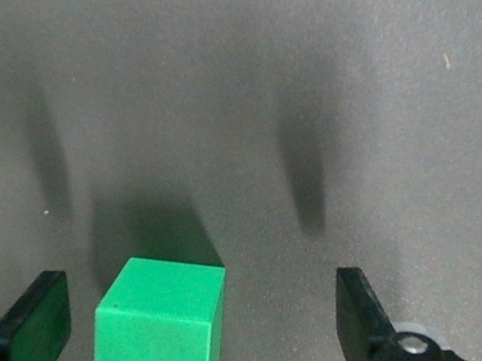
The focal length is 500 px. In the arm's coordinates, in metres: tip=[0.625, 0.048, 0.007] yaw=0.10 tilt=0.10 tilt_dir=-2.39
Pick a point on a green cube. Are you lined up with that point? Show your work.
Green cube: at (158, 338)
Going straight down, the gripper lands at: (204, 305)
Error right in the image ≈ -0.011 m
Error up in the image ≈ 0.001 m
Image right, in the arm's axes = (cos(yaw), sin(yaw)) = (cos(0.10), sin(0.10)) = (0.995, 0.100)
Image up, in the arm's axes = (-sin(yaw), cos(yaw)) = (-0.100, 0.995)
Move = error right × image right + error up × image up = -0.011 × (0.995, 0.100) + 0.001 × (-0.100, 0.995) = (-0.011, 0.000) m
Goal = tip + move = (0.625, 0.048) + (-0.011, 0.000) = (0.614, 0.048) m
Distance to move = √((-0.011)² + 0.000²) = 0.011 m
Lined up (within 0.02 m)? 0.011 < 0.02, so yes
